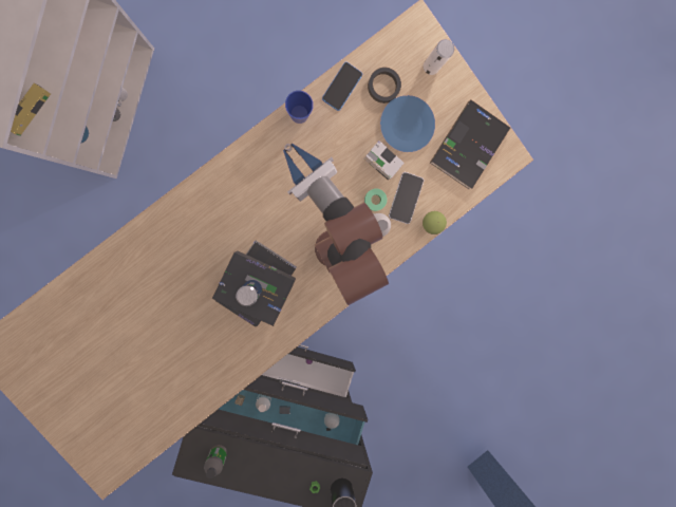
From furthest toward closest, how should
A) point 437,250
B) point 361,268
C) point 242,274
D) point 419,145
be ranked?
1. point 437,250
2. point 419,145
3. point 242,274
4. point 361,268

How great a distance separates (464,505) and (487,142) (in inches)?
85.36

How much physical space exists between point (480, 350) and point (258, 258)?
1.638 meters

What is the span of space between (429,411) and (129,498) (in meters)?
1.724

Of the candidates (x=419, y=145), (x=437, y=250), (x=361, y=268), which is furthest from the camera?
(x=437, y=250)

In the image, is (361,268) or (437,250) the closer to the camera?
(361,268)

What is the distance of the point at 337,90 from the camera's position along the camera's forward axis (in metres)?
1.257

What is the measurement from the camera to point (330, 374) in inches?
89.25

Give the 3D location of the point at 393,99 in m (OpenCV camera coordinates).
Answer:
(0.172, -0.477, 1.266)

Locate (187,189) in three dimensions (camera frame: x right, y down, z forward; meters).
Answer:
(-0.459, -0.195, 1.243)

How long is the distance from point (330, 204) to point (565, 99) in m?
2.075

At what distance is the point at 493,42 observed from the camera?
2255 millimetres

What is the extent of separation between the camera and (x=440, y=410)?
2358 mm

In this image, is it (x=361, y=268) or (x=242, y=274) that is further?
(x=242, y=274)

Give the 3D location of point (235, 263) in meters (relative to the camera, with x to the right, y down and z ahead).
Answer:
(-0.292, 0.028, 1.157)

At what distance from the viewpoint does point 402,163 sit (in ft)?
4.087

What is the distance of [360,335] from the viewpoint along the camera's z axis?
228.8 cm

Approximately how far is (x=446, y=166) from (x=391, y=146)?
0.185 meters

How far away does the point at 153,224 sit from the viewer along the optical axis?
1.240 m

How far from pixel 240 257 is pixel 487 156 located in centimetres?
82.8

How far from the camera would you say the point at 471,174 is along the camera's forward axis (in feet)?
4.248

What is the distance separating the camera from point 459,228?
90.63 inches

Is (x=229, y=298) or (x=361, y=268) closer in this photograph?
(x=361, y=268)
